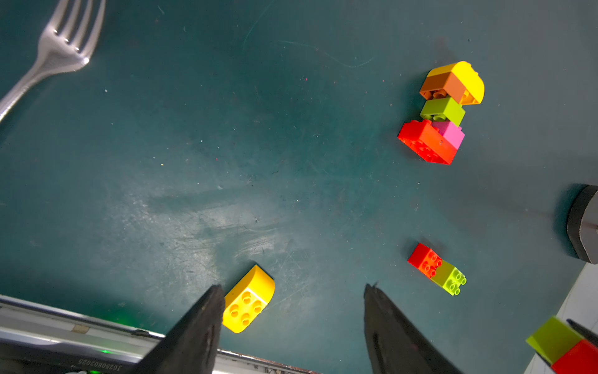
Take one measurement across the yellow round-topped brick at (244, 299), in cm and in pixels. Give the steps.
Real size ≈ 3.6 cm
Edges: (233, 288), (259, 312)
Size in pixels = √((259 − 233)² + (312 − 288)²) = 35 px
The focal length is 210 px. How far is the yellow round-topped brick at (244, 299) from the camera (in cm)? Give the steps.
Distance = focal length × real size ÷ size in pixels = 210 × 3.6 ÷ 35 = 21.6 cm
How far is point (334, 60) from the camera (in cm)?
21.2
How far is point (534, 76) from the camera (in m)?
0.316
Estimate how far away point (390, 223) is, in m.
0.275
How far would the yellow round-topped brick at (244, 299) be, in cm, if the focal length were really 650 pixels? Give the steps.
Distance = focal length × real size ÷ size in pixels = 650 × 3.6 ÷ 35 = 66.9 cm
